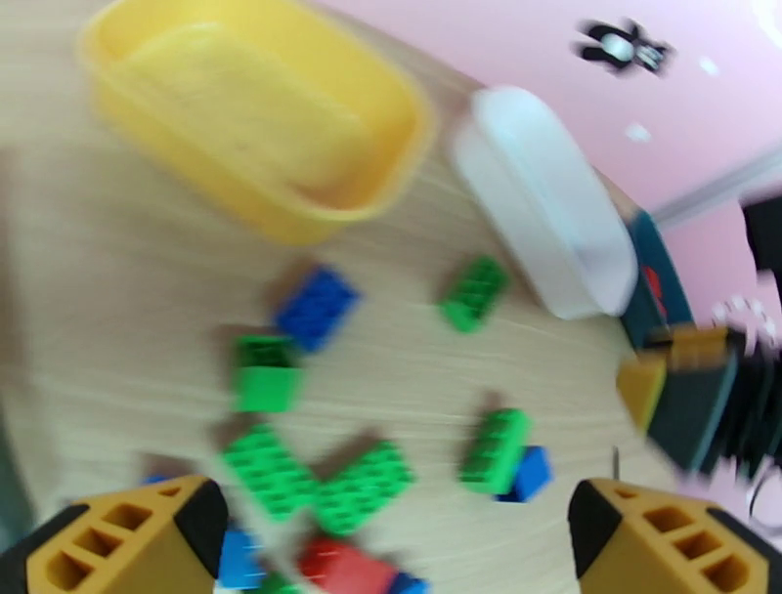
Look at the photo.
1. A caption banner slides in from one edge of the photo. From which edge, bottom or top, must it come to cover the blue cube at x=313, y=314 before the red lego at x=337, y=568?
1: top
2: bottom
1
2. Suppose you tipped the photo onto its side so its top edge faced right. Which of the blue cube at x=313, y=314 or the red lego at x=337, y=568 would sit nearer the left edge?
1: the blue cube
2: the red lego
2
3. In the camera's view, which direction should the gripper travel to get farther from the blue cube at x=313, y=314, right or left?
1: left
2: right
2
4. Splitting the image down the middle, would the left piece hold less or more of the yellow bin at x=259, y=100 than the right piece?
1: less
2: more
2
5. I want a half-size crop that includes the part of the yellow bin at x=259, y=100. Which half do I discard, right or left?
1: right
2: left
1
